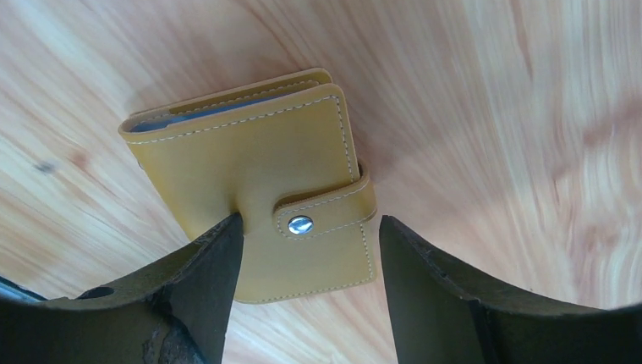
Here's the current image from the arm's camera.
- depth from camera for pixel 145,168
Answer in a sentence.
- The distance between the lens and pixel 145,168 is 12.4 centimeters.
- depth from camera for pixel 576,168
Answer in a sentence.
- The distance between the lens and pixel 576,168 is 17.3 centimeters.
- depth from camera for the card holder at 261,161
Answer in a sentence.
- The distance between the lens and the card holder at 261,161 is 12.6 centimeters.
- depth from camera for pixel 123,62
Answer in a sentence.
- The distance between the lens and pixel 123,62 is 11.7 centimeters.
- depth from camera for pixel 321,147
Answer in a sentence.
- The distance between the lens and pixel 321,147 is 12.4 centimeters.
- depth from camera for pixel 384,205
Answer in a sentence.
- The distance between the lens and pixel 384,205 is 17.3 centimeters.
